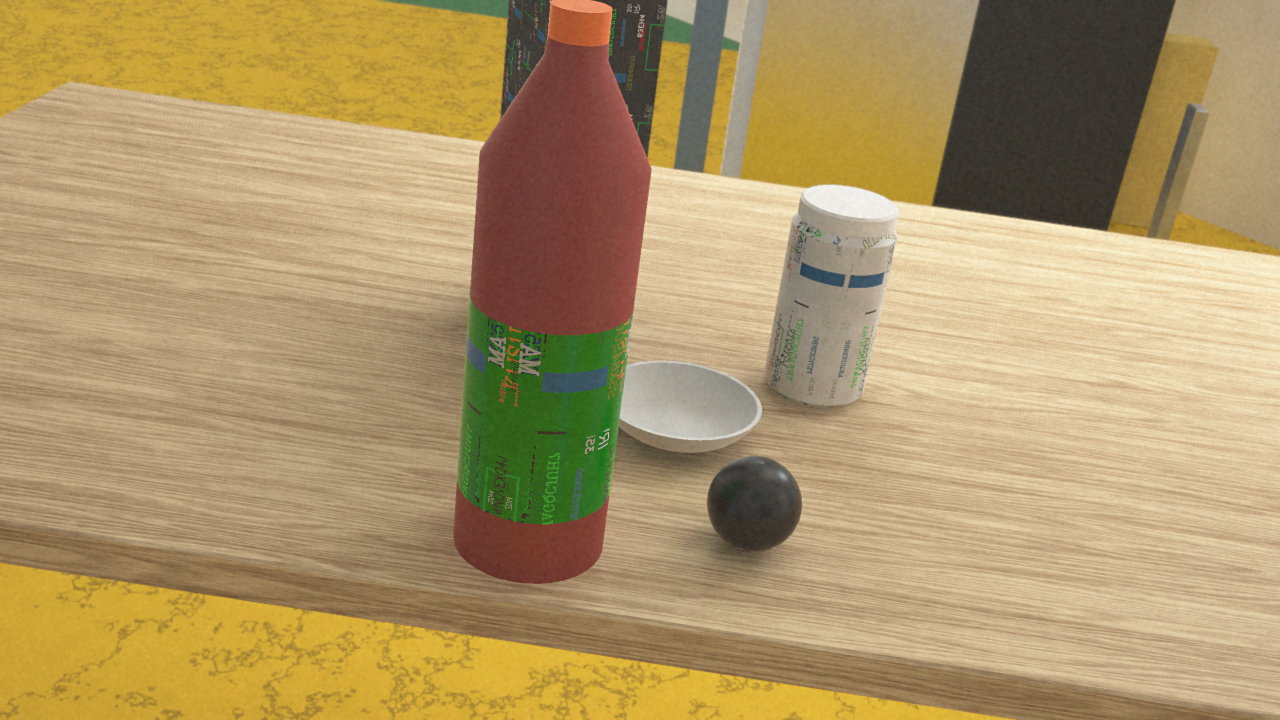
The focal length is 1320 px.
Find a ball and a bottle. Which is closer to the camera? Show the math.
Ball: pixel (754, 503), depth ≈ 76.1 cm
Bottle: pixel (550, 311), depth ≈ 66.4 cm
Compare the depths: 66.4 < 76.1
Closer to the camera: bottle
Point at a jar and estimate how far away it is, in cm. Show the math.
Position in the image: (831, 295)
Opposite edges: (809, 406), (853, 187)
Apparent size = sqrt((853 - 809)^2 + (406 - 187)^2) = 223 px
True size ≈ 16.1 cm
Distance = focal length * true size / apparent size = 1320 * 16.1 / 223 = 95.3 cm
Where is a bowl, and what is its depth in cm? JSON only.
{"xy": [686, 406], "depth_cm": 93.8}
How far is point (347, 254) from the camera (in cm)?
111.6
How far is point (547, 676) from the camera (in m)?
1.825
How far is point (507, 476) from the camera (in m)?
0.710
